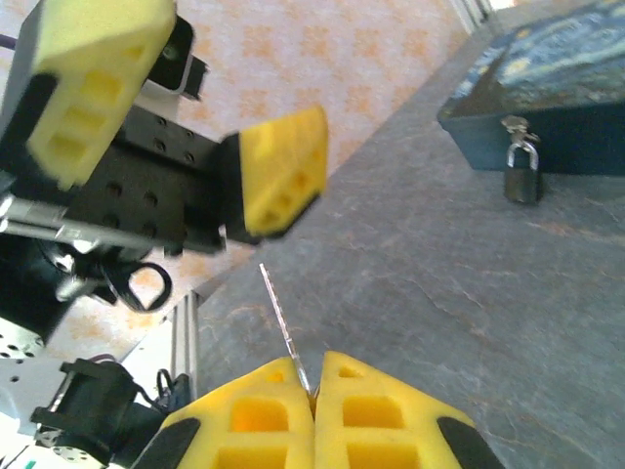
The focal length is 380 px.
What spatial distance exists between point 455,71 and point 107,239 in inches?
22.36

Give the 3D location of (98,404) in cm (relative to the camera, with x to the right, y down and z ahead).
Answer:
(-21.4, 16.9, 37.1)

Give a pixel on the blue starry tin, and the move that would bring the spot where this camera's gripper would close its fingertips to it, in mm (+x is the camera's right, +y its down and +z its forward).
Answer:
(547, 93), offset (175, -140, 194)

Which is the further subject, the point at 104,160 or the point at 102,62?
the point at 104,160

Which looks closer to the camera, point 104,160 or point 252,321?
point 104,160

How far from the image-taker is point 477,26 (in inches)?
26.81

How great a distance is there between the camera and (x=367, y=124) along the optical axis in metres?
0.705

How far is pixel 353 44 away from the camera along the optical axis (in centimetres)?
64.6

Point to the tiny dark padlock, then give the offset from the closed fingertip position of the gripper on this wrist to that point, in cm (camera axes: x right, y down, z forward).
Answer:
[522, 168], offset (17.5, -8.9, 23.0)

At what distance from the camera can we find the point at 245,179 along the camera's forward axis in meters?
0.189

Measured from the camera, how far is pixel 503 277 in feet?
0.987

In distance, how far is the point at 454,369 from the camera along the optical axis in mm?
279

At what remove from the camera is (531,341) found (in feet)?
0.838

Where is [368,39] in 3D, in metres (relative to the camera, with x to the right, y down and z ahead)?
(0.089, -0.329, 0.651)

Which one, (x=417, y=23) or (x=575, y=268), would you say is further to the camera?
(x=417, y=23)

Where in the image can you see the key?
(283, 322)

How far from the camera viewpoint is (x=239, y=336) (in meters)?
0.505

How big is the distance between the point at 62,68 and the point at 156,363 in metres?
0.611

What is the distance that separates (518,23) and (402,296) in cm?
45.3

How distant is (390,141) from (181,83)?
412 mm
